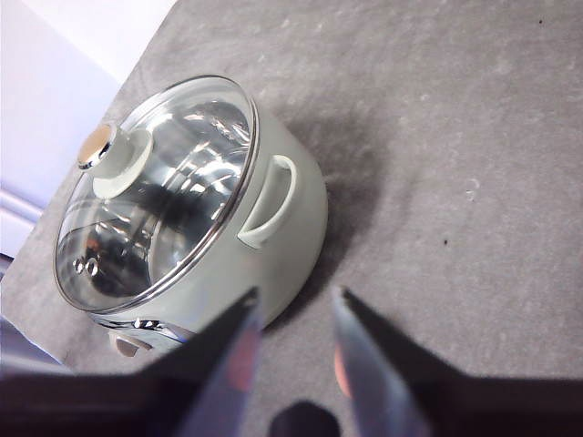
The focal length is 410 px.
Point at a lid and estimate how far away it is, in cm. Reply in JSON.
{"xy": [158, 188], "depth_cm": 47.1}
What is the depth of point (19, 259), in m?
0.772
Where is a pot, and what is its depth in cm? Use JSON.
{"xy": [197, 207], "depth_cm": 48.1}
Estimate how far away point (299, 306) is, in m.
0.391
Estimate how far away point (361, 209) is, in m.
0.403
